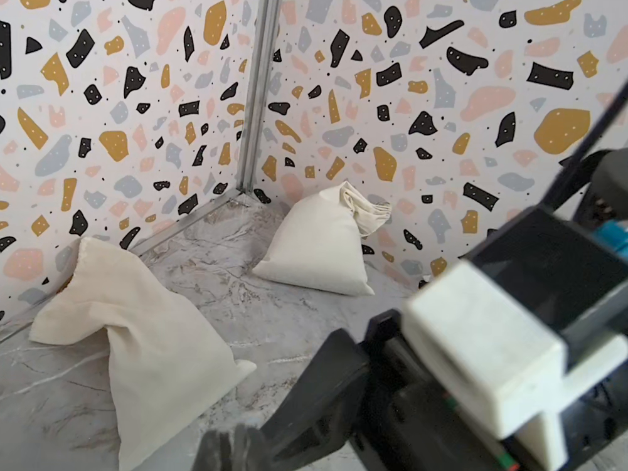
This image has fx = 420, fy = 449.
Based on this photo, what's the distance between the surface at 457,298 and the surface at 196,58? The distance is about 64.3 centimetres.
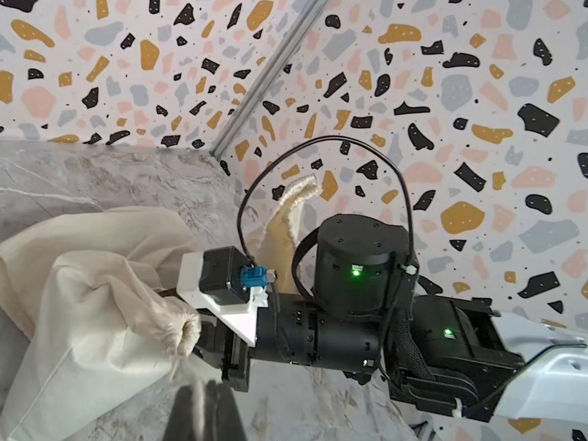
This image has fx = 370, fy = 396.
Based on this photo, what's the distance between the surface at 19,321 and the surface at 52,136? The distance is about 34.7 centimetres.
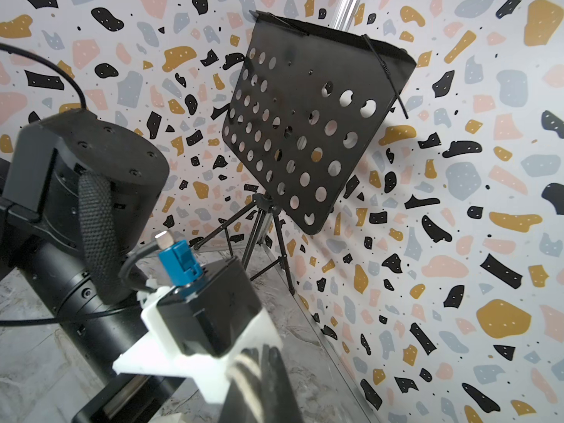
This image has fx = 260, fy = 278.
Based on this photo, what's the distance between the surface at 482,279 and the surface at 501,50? The distance is about 34.2 centimetres.
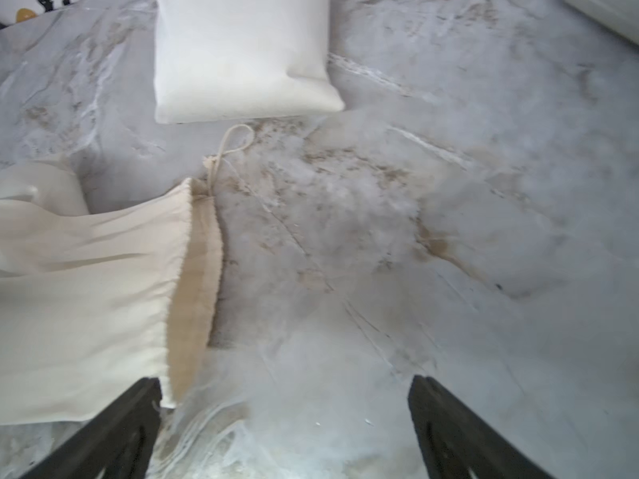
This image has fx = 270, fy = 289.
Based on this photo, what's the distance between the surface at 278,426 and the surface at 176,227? The distance is about 15.0 centimetres.
